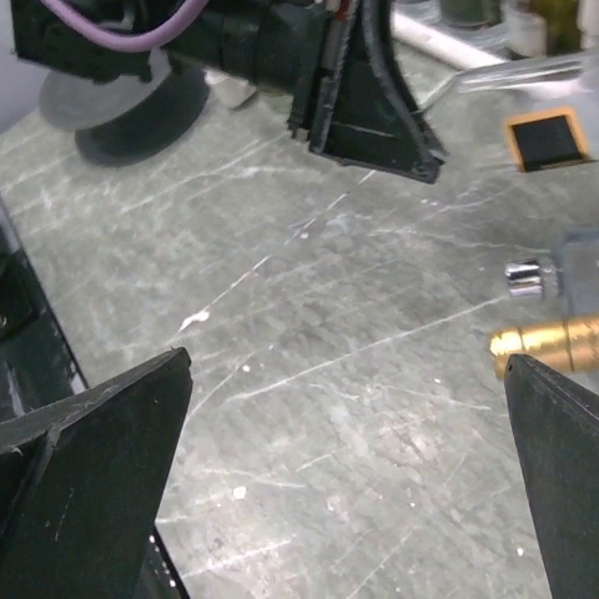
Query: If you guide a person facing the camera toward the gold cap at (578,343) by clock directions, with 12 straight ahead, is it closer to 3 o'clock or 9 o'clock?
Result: 9 o'clock
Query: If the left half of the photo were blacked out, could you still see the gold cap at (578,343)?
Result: Yes
